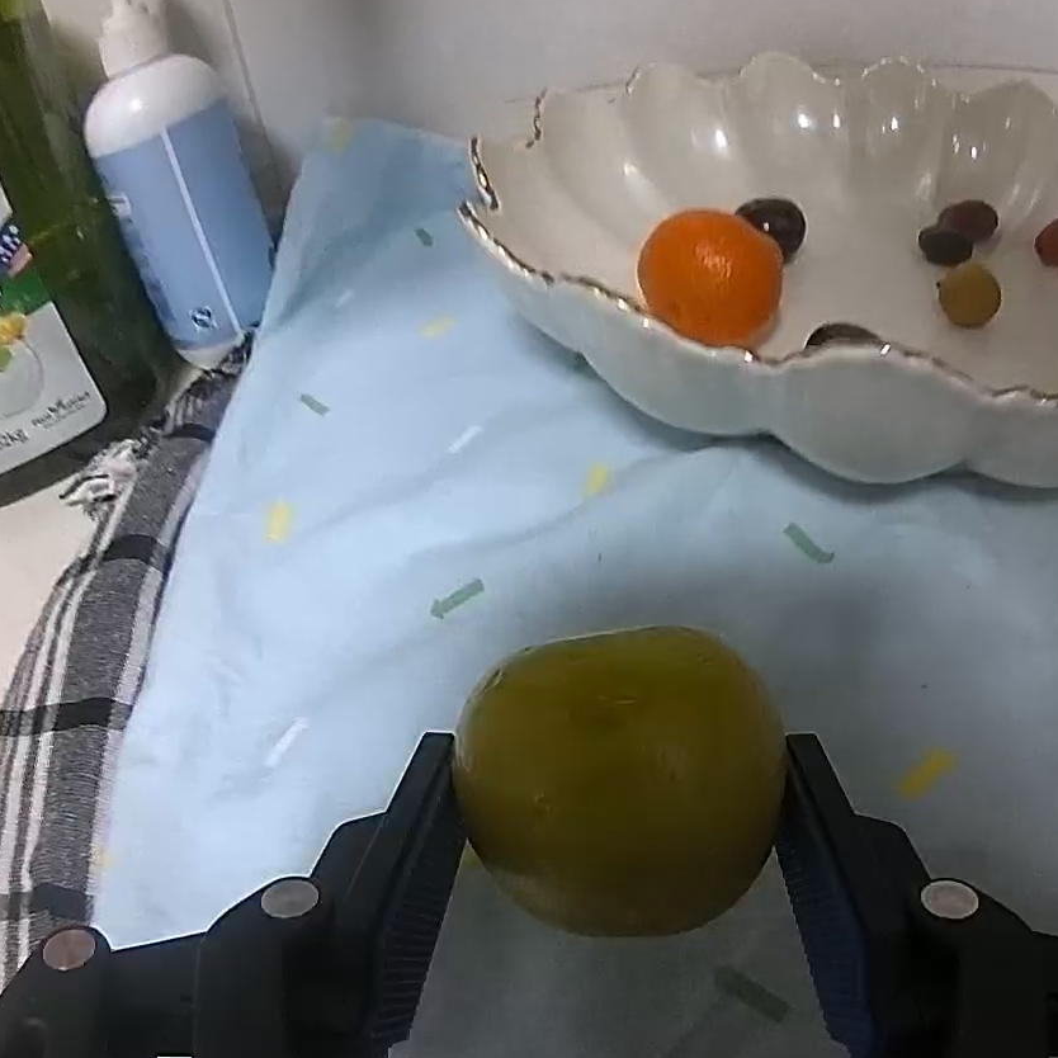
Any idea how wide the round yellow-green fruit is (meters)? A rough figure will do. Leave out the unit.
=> 0.04
